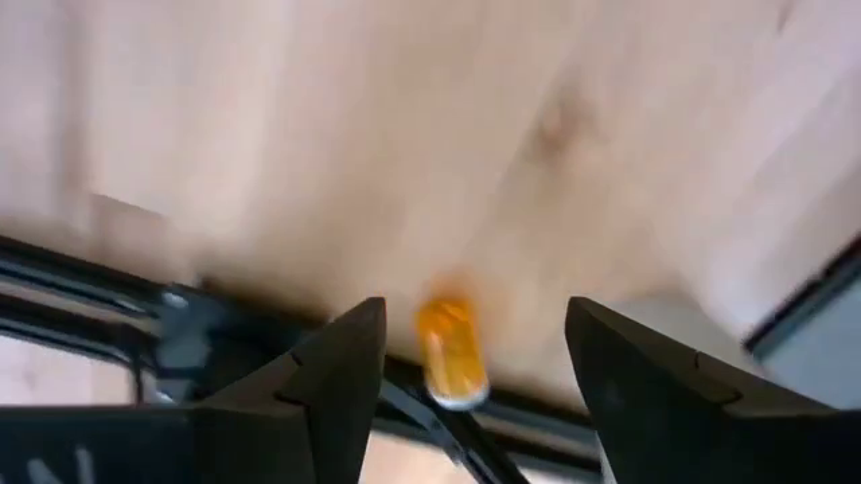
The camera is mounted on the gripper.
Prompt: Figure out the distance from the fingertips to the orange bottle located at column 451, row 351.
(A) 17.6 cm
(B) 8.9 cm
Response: (A) 17.6 cm

